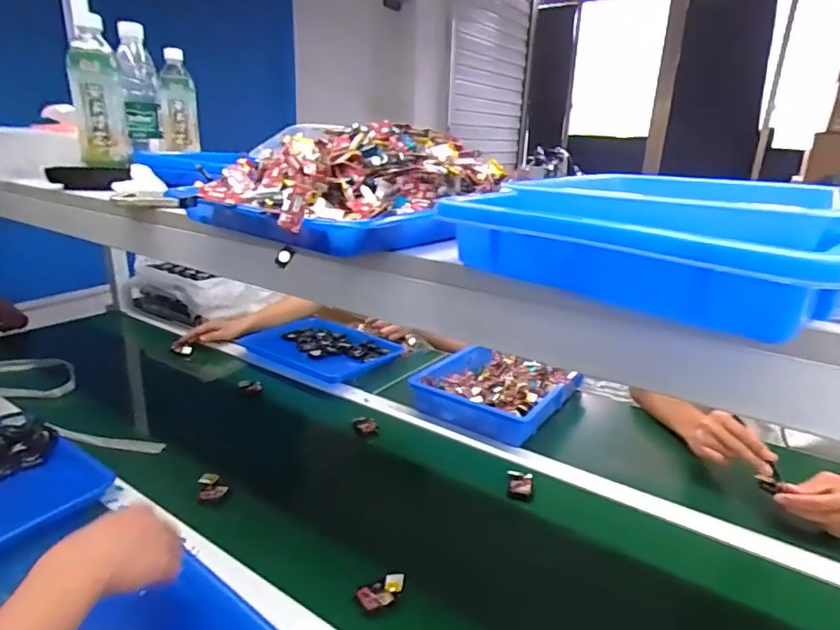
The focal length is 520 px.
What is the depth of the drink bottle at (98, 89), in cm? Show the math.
Opposite edges: (83, 13), (108, 167)
Actual size ~ 21.9 cm
Size in pixels = sqrt((108 - 83)**2 + (167 - 13)**2) = 156 px
Distance from the camera = focal length * actual size / size in pixels = 520 * 21.9 / 156 = 73.0 cm
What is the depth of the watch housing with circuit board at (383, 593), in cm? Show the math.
Opposite edges: (356, 600), (405, 576)
Actual size ~ 6.3 cm
Size in pixels = sqrt((405 - 356)**2 + (600 - 576)**2) = 55 px
Distance from the camera = focal length * actual size / size in pixels = 520 * 6.3 / 55 = 59.6 cm
